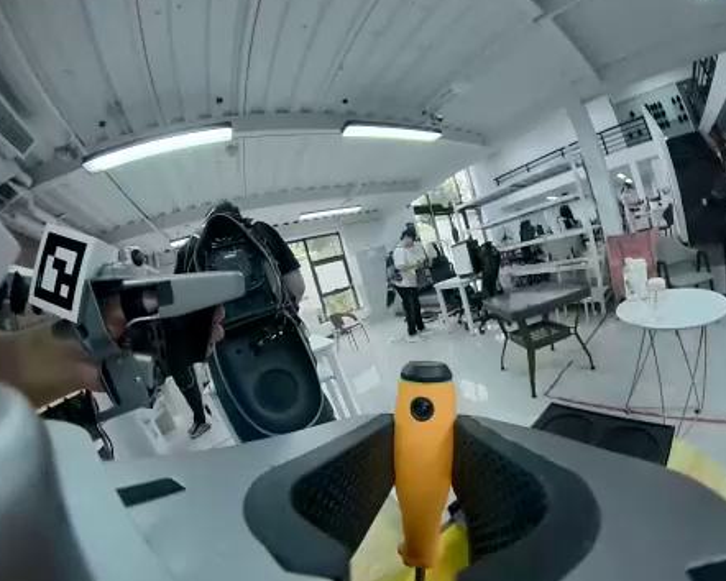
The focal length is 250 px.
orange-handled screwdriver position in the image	x=424, y=466
